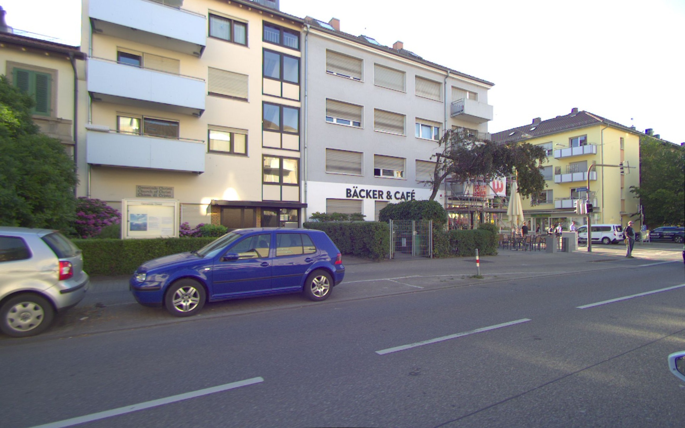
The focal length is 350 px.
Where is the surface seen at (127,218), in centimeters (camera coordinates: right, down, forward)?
(-607, 6, 980)

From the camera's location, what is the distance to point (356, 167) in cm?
2175

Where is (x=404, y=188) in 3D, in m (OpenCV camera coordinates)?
(3.96, -1.78, 23.49)

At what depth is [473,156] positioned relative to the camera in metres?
17.2

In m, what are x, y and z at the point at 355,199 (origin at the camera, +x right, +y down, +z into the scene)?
(0.62, -1.01, 21.73)

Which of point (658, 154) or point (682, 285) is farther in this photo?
point (658, 154)

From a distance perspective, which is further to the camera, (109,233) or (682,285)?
(109,233)

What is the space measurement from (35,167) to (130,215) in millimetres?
2296

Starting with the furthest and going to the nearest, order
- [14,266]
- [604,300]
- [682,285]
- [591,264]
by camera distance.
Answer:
1. [591,264]
2. [682,285]
3. [604,300]
4. [14,266]

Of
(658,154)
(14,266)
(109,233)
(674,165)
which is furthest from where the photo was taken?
(658,154)

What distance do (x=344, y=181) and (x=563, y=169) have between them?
104 ft

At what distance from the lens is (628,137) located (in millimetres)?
41700

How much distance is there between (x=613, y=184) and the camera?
39.6 metres

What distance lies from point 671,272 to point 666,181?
1362 inches

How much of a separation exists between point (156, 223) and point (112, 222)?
2.34 m

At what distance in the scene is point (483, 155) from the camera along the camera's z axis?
15.9 metres

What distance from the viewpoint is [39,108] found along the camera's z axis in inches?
547

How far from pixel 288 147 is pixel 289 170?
1.62 metres

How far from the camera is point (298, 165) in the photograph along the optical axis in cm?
1960

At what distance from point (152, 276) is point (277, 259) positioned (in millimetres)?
2106

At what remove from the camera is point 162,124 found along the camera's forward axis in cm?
1841

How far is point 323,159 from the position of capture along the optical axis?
20.5 meters

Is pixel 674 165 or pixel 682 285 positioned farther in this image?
pixel 674 165
